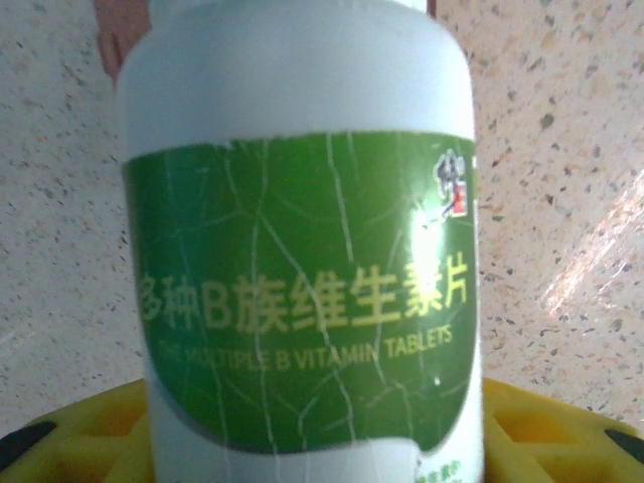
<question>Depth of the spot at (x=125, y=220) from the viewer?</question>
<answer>163 mm</answer>
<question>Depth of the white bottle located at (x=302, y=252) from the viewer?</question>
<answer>43 mm</answer>
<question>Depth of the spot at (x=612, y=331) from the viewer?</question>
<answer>126 mm</answer>
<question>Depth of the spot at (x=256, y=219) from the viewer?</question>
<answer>42 mm</answer>
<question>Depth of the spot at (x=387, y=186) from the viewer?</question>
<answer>45 mm</answer>
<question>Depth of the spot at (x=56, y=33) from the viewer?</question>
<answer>139 mm</answer>
